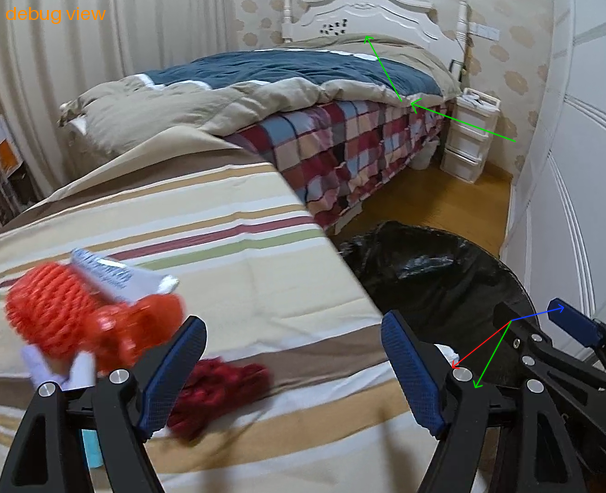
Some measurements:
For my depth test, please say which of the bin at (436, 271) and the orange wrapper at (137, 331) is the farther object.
bin
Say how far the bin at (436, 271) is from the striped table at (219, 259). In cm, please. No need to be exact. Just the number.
29
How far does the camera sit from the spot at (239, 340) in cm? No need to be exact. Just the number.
17
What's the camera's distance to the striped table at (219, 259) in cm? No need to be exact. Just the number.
22
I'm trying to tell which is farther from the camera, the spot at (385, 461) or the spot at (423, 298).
spot at (423, 298)
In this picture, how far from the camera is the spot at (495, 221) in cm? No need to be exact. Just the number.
131
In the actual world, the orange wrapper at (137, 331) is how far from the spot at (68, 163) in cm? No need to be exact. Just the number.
197
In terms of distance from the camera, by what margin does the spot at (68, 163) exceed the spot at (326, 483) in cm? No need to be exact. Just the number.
121
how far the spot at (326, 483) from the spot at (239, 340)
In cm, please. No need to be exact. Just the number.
10
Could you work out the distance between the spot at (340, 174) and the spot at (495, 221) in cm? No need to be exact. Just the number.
113
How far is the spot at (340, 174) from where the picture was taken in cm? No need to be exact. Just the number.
75
